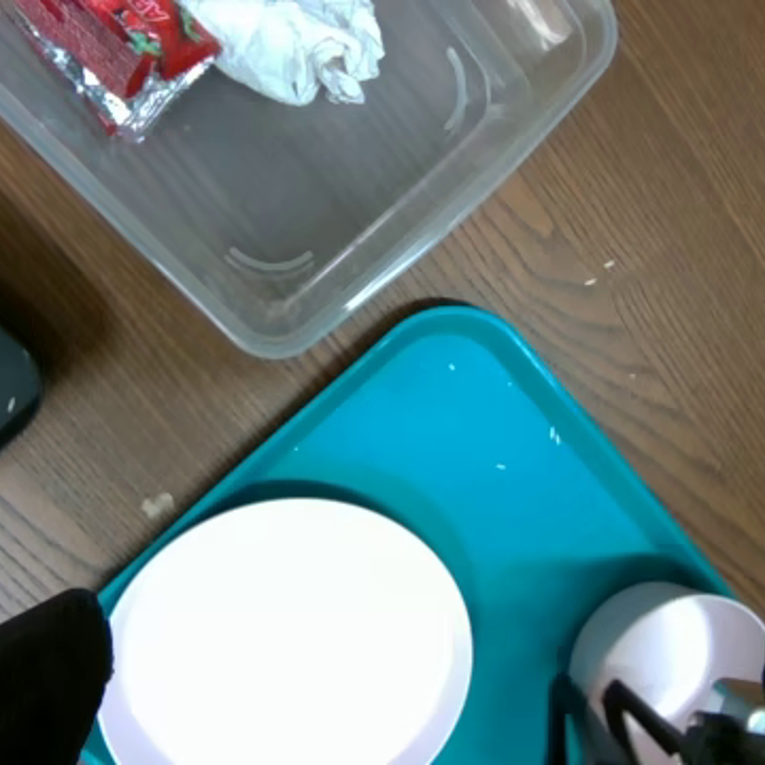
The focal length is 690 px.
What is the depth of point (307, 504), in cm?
34.2
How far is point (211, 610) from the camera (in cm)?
34.2
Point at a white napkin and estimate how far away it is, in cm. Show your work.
Position in the image: (302, 43)
Edges: (224, 53), (383, 53)
Size in the image = 383 − 224 = 159 px
Actual size ≈ 6.5 cm
Depth = focal length × actual size / size in the image = 690 × 6.5 / 159 = 28.2 cm
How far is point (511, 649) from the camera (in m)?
0.395
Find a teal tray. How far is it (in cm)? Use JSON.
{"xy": [445, 436], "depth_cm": 36.5}
